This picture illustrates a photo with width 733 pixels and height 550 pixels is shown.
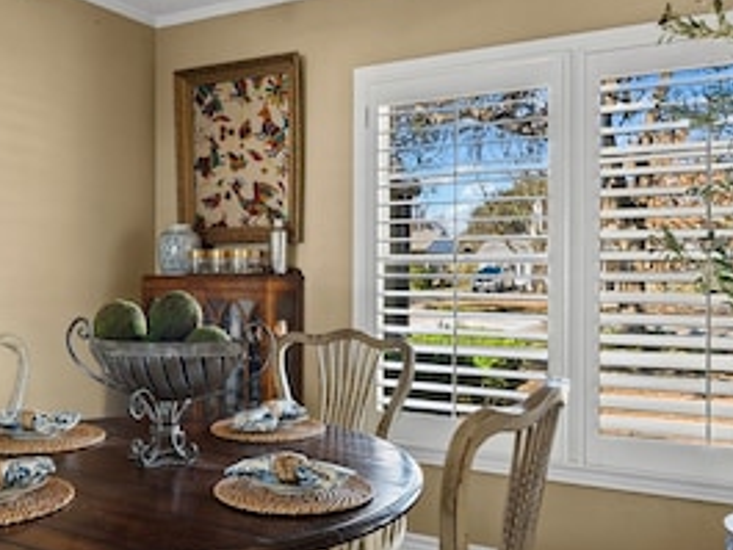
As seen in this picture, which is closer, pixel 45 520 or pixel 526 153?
pixel 45 520

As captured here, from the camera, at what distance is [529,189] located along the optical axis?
11.0ft

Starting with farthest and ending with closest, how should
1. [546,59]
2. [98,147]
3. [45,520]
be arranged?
[98,147], [546,59], [45,520]

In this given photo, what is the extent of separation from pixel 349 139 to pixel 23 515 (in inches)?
105

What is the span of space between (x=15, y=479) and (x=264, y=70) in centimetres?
281

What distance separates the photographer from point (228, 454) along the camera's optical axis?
1960mm

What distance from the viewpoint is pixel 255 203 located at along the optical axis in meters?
4.04

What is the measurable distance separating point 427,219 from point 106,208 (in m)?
1.65

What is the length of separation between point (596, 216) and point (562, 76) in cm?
59

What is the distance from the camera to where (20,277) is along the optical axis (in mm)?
3599

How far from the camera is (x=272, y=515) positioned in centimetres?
146

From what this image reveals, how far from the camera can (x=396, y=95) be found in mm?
3668

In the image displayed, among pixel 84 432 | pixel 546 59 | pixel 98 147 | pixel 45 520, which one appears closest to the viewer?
pixel 45 520

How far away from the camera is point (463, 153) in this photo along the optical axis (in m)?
3.51

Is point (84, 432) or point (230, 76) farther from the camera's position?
point (230, 76)

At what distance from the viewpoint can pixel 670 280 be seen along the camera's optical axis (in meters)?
3.05

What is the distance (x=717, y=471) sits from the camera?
305cm

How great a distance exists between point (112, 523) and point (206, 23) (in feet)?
10.9

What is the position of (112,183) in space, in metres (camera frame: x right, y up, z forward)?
(-1.31, 0.47, 4.09)

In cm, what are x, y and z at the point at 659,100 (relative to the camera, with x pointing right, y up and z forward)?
(109, 66, 311)

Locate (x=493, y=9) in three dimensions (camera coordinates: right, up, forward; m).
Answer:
(0.53, 1.13, 3.48)

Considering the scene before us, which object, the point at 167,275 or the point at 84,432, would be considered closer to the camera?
the point at 84,432

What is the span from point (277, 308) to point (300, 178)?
0.64m
